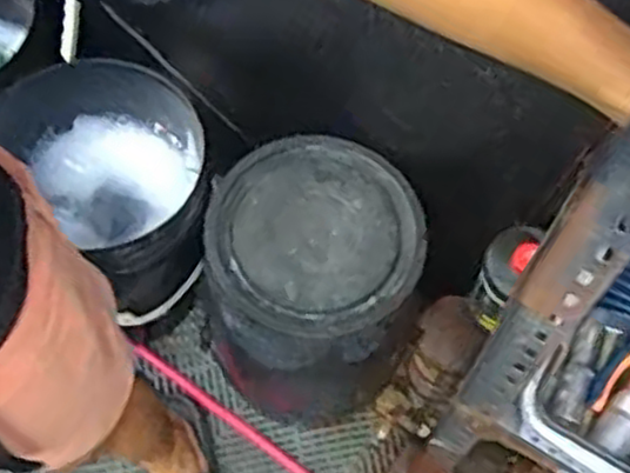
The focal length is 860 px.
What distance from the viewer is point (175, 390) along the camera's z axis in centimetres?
132.8

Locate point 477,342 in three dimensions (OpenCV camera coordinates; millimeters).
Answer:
(207, 136, 1087)

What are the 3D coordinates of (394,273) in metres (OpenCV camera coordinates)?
(0.095, 0.045, 1.027)

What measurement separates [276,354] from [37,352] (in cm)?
43.7

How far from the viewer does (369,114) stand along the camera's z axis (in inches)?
41.08

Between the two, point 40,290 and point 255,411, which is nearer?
point 40,290

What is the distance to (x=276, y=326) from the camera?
100.5 centimetres

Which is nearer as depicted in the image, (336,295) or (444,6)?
(444,6)

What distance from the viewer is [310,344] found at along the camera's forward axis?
3.284ft

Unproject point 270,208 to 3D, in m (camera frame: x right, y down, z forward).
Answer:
(-0.055, -0.033, 1.064)

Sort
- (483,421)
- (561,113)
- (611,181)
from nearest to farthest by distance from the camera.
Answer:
(611,181) → (483,421) → (561,113)

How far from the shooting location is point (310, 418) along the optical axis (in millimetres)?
1341

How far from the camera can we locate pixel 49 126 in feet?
4.172

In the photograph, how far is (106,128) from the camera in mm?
1263

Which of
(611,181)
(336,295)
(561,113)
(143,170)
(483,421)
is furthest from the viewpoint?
(143,170)

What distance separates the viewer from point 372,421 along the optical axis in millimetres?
1344

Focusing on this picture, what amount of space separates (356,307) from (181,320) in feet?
1.547

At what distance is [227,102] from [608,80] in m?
0.767

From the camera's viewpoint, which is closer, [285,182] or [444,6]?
[444,6]

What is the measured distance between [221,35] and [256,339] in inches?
14.60

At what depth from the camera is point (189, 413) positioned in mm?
1303

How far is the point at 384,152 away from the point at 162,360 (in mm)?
529

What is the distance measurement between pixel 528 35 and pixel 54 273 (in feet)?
1.305
